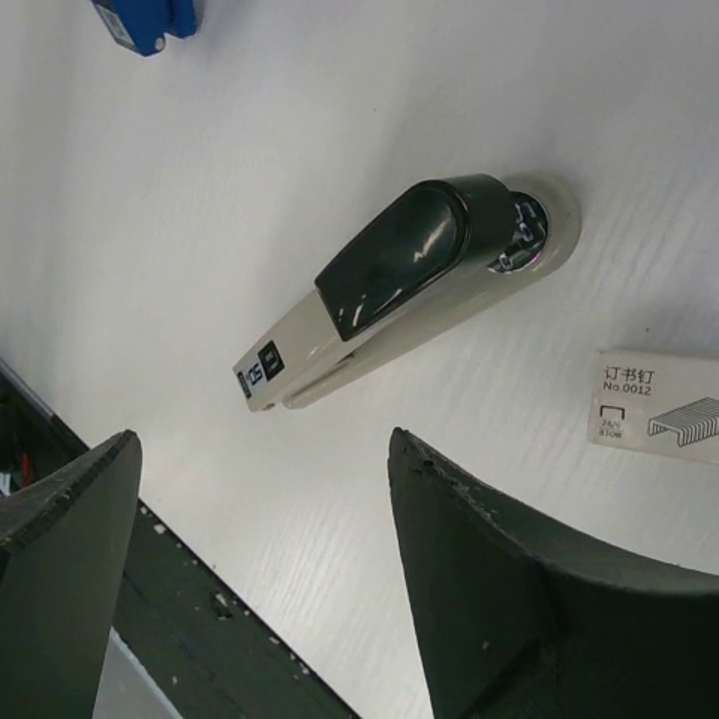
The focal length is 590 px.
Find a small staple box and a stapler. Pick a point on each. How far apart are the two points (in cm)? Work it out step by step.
Small staple box: at (686, 408), depth ≈ 16.8 cm
Stapler: at (460, 243), depth ≈ 15.8 cm
Offset across the image ≈ 8.3 cm
Depth offset = 16.8 - 15.8 = 1.0 cm
Total distance = √(offset across the image² + depth offset²) = √(8.3² + 1.0²) = 8.4 cm
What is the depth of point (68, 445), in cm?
45.2
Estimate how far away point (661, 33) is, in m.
0.173
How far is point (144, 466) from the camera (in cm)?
39.1
